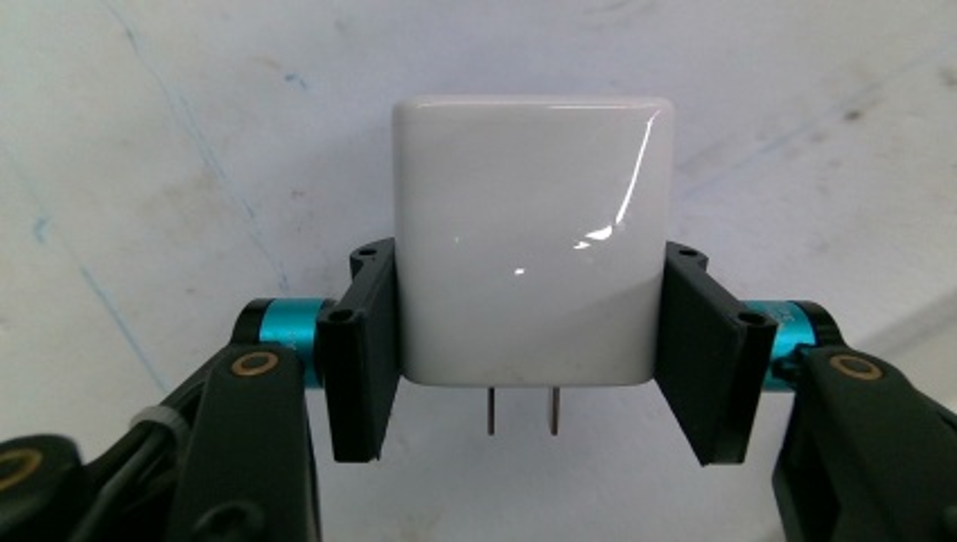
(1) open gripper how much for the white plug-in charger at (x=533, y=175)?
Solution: I'd estimate 5.0 centimetres.
